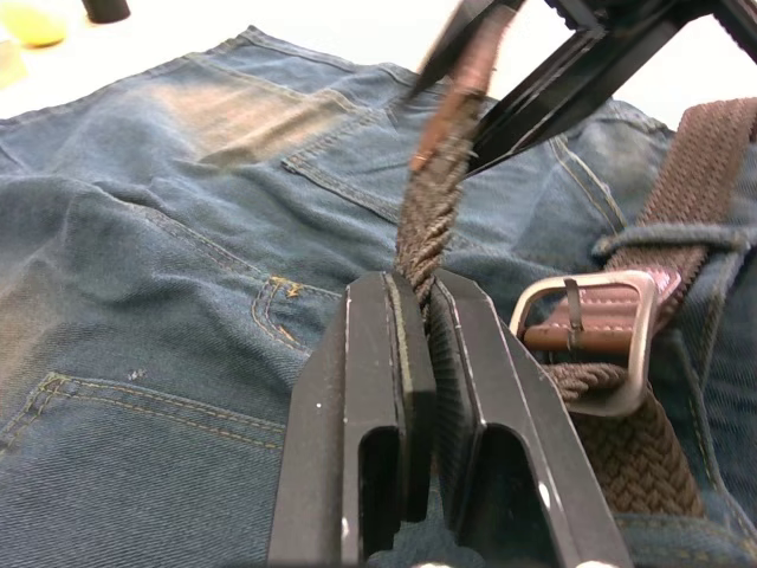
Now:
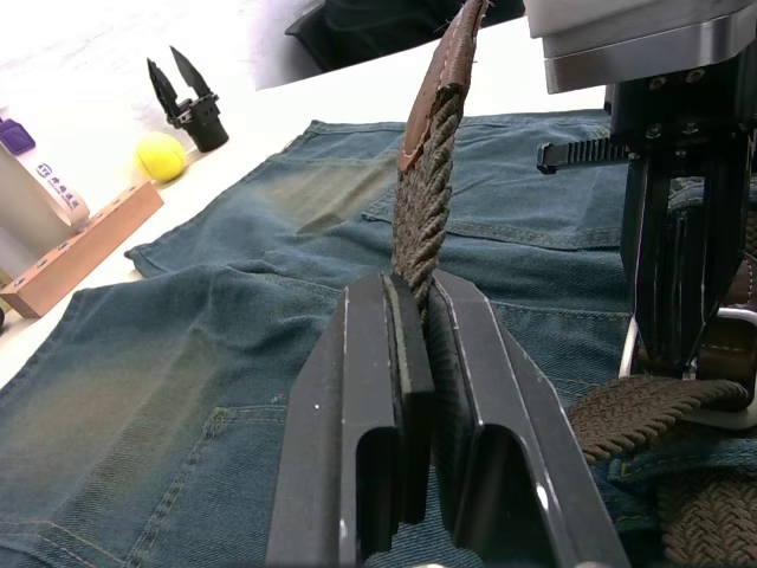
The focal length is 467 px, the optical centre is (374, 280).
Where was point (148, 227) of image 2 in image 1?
[3, 99]
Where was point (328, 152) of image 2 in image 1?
[259, 69]
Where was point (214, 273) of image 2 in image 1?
[76, 194]
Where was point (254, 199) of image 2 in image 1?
[156, 101]
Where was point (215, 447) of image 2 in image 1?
[39, 430]
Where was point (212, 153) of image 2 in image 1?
[105, 26]
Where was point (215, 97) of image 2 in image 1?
out of view
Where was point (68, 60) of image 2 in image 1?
out of view
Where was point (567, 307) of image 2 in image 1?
hidden
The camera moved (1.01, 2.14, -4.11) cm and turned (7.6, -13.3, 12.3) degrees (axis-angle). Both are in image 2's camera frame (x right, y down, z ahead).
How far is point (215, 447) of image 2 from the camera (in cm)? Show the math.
Match in image 1: (39, 430)
Lens distortion: small
Corrected for the turn = (39, 430) rotated by (-7.6, 13.3, -12.3) degrees = (209, 533)
Disparity in y = 533 - 447 = 86 px
Pixels from centre = 533 - 280 = 253 px
Depth = (focal length × move down - pixels from centre × move ahead) / disparity = (467 × 2.14 - 253 × (-4.11)) / 86 = (999.38 - (-1039.83)) / 86 = 2039.21 / 86 = 23.7 cm
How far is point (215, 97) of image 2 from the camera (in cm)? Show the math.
Match in image 1: out of view, so can't triangulate
Depth ≈ 69.3 cm
